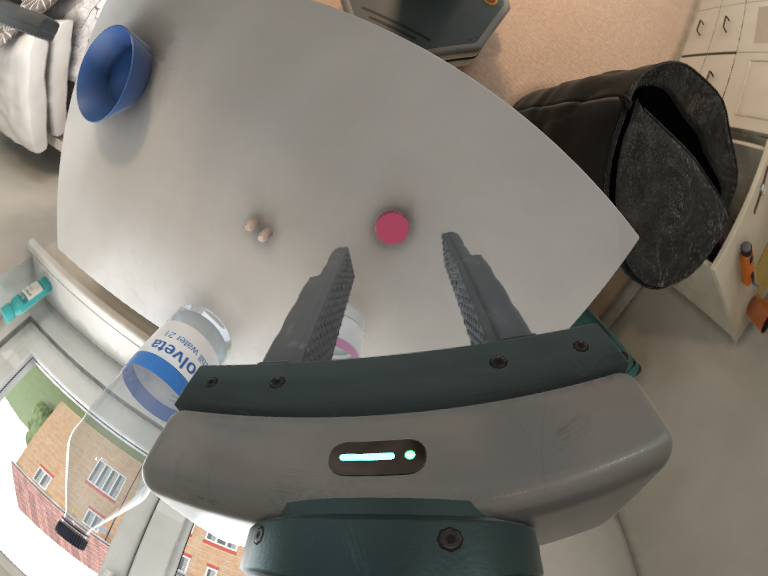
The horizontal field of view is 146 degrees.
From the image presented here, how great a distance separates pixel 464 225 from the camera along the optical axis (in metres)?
0.299

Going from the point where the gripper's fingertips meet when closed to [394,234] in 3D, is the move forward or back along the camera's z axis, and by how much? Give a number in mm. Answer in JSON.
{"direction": "forward", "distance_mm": 87}

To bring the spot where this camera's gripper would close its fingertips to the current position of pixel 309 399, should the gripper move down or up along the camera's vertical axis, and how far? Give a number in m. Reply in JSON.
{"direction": "down", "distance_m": 0.050}

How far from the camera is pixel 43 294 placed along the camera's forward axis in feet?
1.289

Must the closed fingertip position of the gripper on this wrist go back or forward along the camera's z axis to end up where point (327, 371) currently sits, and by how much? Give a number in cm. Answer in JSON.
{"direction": "back", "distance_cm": 12.9}

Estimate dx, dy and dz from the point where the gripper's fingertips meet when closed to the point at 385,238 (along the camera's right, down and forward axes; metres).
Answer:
(-0.007, -0.027, 0.089)

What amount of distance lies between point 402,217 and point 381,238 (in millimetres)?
30

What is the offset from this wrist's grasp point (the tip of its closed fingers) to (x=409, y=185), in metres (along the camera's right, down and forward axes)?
(0.016, -0.078, 0.076)

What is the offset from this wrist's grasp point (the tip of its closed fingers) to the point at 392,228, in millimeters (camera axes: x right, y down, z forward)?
(-1, -36, 84)

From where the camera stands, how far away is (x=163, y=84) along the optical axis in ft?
0.735

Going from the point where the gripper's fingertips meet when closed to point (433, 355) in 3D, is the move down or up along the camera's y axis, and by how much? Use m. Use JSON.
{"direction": "down", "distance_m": 0.040}

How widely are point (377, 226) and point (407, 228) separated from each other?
0.029m

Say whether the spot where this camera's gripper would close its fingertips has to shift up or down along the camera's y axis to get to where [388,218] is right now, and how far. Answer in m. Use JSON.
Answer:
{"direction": "up", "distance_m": 0.045}

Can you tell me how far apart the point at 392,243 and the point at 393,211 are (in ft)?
0.105

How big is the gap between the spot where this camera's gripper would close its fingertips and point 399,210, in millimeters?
104

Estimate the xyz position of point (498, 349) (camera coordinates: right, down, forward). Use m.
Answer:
(0.030, 0.016, 0.074)

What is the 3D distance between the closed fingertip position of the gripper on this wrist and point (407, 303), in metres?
0.145

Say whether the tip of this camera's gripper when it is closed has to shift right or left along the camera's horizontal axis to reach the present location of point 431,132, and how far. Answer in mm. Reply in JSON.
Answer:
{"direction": "right", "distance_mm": 36}

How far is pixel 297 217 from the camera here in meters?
0.301

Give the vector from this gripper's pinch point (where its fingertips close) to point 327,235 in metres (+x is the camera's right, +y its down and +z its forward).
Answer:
(-0.068, -0.033, 0.103)
